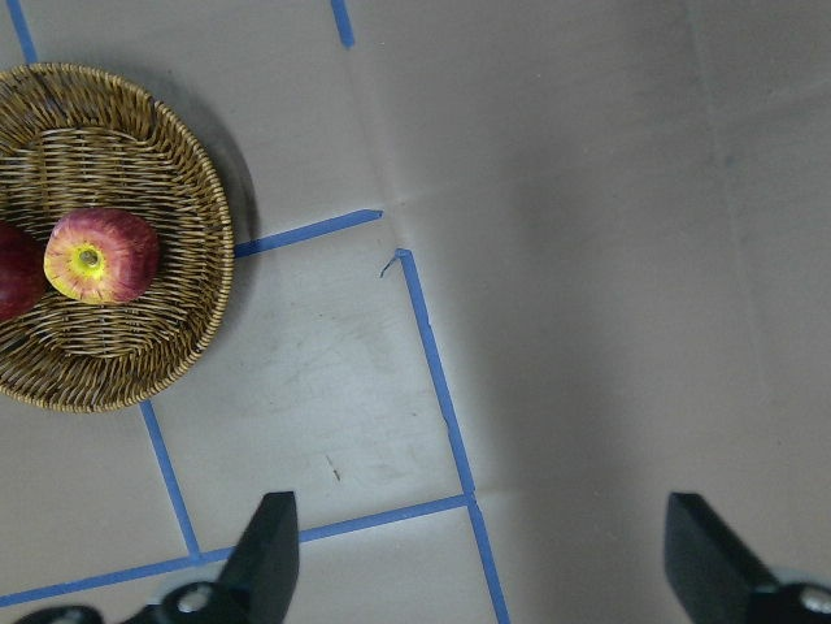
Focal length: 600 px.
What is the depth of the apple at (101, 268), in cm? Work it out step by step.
Real span ~ 6.4 cm
Endpoints: (101, 208), (101, 303)
Span in the image = 303 - 208 = 95 px
Distance from the camera = focal length * real span / span in the image = 600 * 6.4 / 95 = 40.4 cm
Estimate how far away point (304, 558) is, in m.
0.496
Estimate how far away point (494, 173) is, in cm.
44.7
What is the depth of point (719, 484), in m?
0.465
